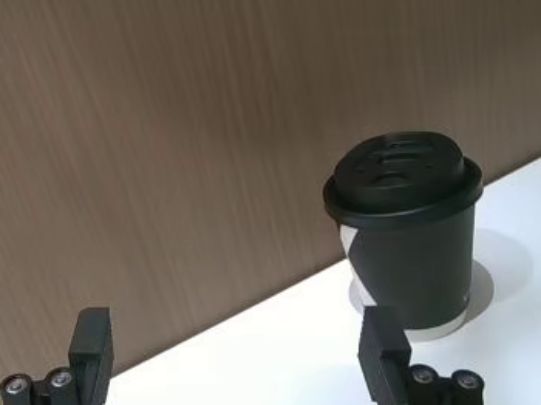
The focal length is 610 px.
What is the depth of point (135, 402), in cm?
39.0
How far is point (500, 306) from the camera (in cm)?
37.9
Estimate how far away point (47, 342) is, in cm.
39.3
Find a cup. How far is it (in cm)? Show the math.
Location: (410, 231)
Endpoints: (337, 225), (472, 242)
Size in pixels = √((472 - 337)² + (242 - 225)²) = 136 px
Real size ≈ 7.8 cm
Depth = focal length × real size / size in pixels = 610 × 7.8 / 136 = 35.0 cm
